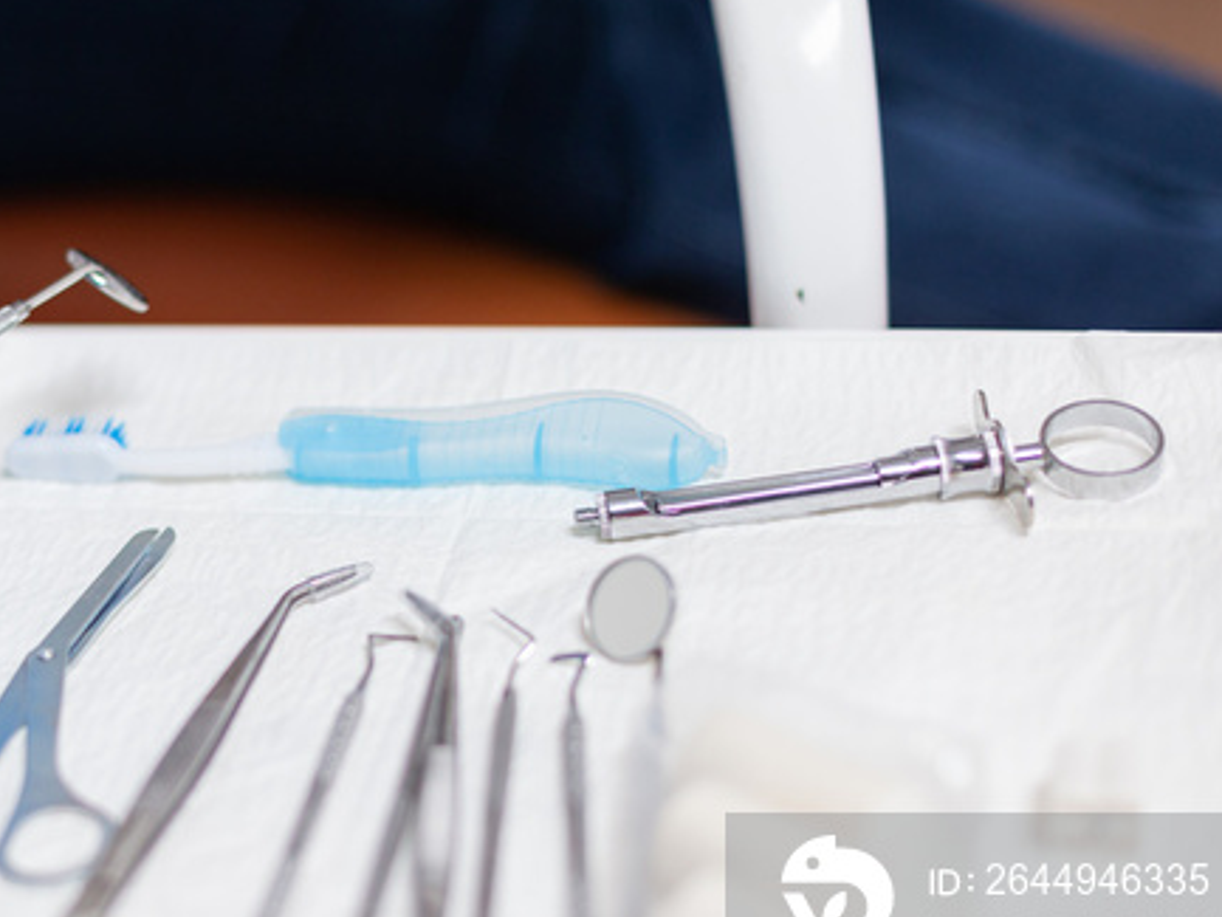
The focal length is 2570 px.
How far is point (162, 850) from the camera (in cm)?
51.3
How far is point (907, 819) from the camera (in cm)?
47.5
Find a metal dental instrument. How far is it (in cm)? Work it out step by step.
Location: (910, 478)
Edge pixels: (577, 523), (1164, 438)
Apparent span = √((1164 - 577)² + (523 - 438)²) = 593 px
Actual span ≈ 13.3 cm
Distance = focal length · actual span / apparent span = 2570 · 13.3 / 593 = 57.6 cm
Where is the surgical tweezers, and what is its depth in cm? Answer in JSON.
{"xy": [173, 788], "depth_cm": 52.2}
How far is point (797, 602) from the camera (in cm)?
55.5
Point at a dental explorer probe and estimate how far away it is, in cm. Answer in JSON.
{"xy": [306, 819], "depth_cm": 51.2}
